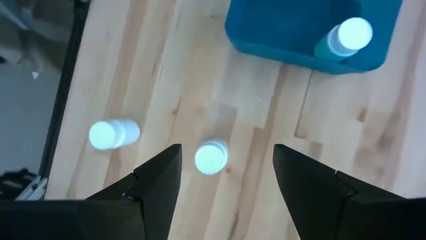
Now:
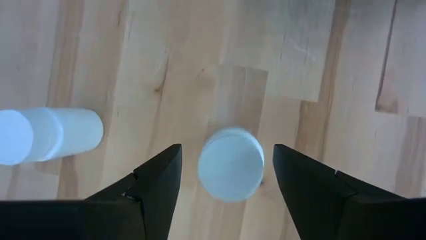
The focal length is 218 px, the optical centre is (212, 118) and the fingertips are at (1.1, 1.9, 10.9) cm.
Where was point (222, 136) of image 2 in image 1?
[209, 144]
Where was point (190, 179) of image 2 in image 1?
[188, 165]
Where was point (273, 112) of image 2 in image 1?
[238, 132]
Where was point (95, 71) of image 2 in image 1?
[137, 97]
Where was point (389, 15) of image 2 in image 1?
[305, 85]
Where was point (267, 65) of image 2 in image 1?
[238, 103]
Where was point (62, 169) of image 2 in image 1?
[111, 155]
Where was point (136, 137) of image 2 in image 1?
[159, 139]
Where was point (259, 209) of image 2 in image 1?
[225, 186]
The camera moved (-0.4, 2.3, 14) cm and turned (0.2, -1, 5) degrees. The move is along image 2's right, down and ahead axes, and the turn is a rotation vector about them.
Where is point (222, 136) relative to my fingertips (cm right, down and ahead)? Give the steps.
Same point in image 1: (209, 144)
Lens distortion: small
Corrected for the turn = (209, 144) rotated by (-0.2, 1, -5) degrees = (215, 145)
Disparity in y = 145 - 136 = 9 px, too small to triangulate
Depth by eye ≈ 12.0 cm
Right of the camera = (x - centre x) · depth / focal length = (222 - 212) · 12.0 / 218 = 0.6 cm
Down from the camera = (y - centre y) · depth / focal length = (136 - 118) · 12.0 / 218 = 1.0 cm
Offset = (right, down, depth) - fingertips = (0.6, 1.0, 12.0) - (1.1, 1.9, 10.9) = (-0.5, -0.9, 1.1) cm
If I closed now, would that point be between the fingertips? maybe
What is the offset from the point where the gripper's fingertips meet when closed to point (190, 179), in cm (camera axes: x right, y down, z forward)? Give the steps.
Same point in image 1: (188, 165)
Lens distortion: small, but the point shifts too little to triangulate reliably
Depth by eye ≈ 19.2 cm
Right of the camera = (x - centre x) · depth / focal length = (190 - 212) · 19.2 / 218 = -1.9 cm
Down from the camera = (y - centre y) · depth / focal length = (179 - 118) · 19.2 / 218 = 5.4 cm
Offset = (right, down, depth) - fingertips = (-1.9, 5.4, 19.2) - (1.1, 1.9, 10.9) = (-3.0, 3.5, 8.3) cm
If I closed now, would that point be between the fingertips? no
